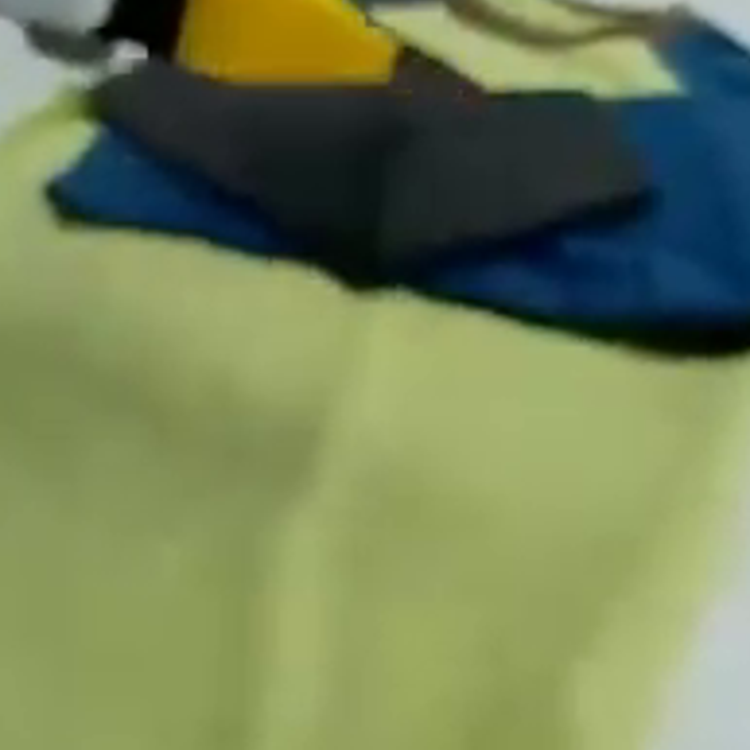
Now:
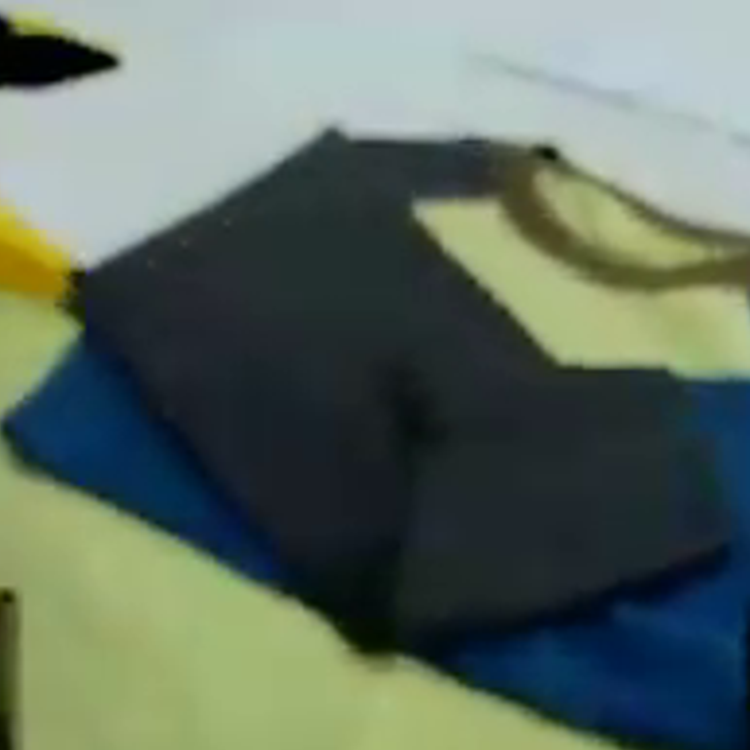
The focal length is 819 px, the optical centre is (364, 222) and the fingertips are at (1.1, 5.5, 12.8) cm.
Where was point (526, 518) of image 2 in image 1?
[478, 185]
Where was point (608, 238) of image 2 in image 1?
[531, 17]
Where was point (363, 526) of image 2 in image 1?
[347, 203]
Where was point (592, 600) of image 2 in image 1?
[542, 232]
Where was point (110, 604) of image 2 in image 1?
[139, 300]
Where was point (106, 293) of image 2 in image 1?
[120, 91]
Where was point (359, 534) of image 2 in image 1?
[345, 208]
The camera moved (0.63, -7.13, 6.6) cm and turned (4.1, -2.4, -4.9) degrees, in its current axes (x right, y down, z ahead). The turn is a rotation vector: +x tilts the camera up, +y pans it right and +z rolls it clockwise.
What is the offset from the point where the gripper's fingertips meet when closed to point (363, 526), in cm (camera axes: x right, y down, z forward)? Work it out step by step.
In image 1: (347, 203)
Lens distortion: small
With the camera's turn undone = (347, 203) rotated by (-4.1, 2.4, 4.9) degrees = (380, 262)
Shift in y = 262 - 526 = -264 px
Pixels from centre = 262 - 222 = 40 px
Depth = (focal length * move down - pixels from centre * move ahead) / shift = (819 * (-7.13) - 40 * 6.6) / (-264) = (-5839.47 - 264) / (-264) = -6103.47 / (-264) = 23.1 cm
Right of the camera ~ 0.0 cm
Down from the camera ~ 9.0 cm
From the fingertips = (right, down, depth) - fingertips = (0.0, 9.0, 23.1) - (1.1, 5.5, 12.8) = (-1.1, 3.5, 10.3) cm
Between the fingers? no
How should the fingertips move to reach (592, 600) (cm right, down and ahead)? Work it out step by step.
In image 1: (542, 232)
Lens distortion: too large to triangulate
Depth by eye ~ 19.2 cm
Right of the camera ~ 6.0 cm
Down from the camera ~ 9.9 cm
From the fingertips = (right, down, depth) - fingertips = (6.0, 9.9, 19.2) - (1.1, 5.5, 12.8) = (4.9, 4.4, 6.4) cm
Between the fingers? no
